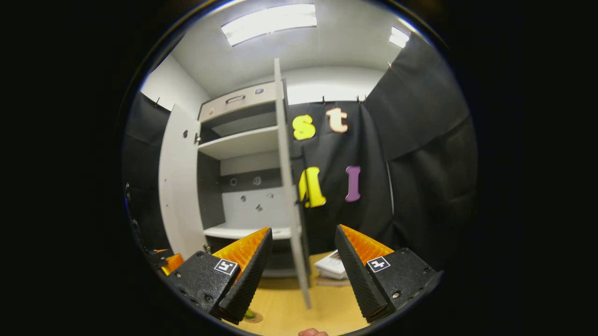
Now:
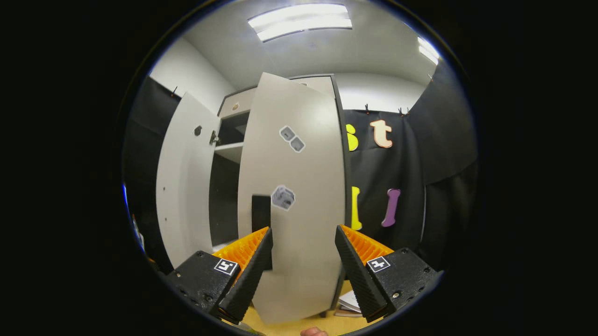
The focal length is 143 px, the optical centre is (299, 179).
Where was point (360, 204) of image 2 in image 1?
[321, 181]
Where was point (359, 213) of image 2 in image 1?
[321, 190]
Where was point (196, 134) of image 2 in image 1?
[184, 137]
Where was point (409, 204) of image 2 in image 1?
[372, 179]
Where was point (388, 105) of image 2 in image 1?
[345, 94]
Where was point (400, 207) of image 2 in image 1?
[362, 183]
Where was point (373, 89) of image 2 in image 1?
[331, 81]
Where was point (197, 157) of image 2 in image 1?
[186, 155]
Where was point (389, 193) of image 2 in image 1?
[349, 171]
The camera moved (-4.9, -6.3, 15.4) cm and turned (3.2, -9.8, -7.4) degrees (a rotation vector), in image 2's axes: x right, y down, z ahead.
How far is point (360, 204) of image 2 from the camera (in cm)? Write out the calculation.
In image 1: (321, 181)
Lens distortion: too large to triangulate
Depth by eye ≈ 80.6 cm
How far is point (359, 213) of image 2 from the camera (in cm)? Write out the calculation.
In image 1: (321, 190)
Lens distortion: too large to triangulate
Depth by eye ≈ 79.6 cm
